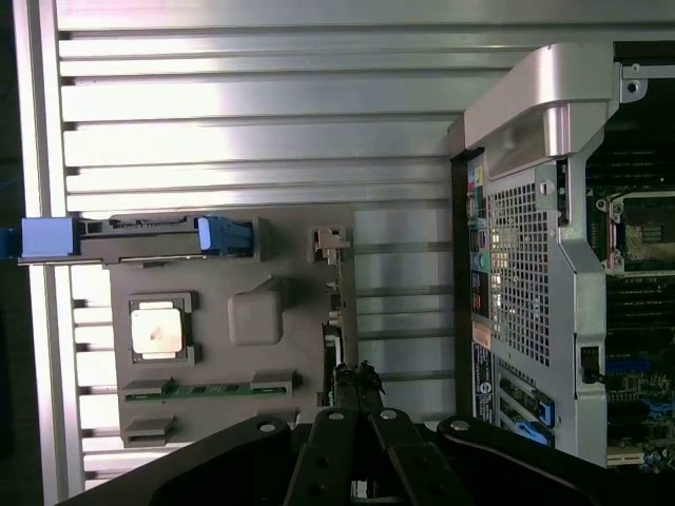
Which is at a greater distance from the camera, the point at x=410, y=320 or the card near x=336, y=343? The point at x=410, y=320, it's more distant.
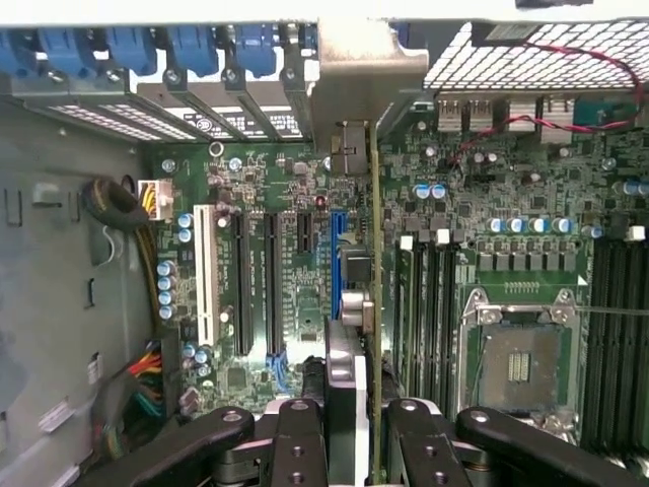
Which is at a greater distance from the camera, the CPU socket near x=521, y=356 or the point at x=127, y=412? The CPU socket near x=521, y=356, it's more distant.
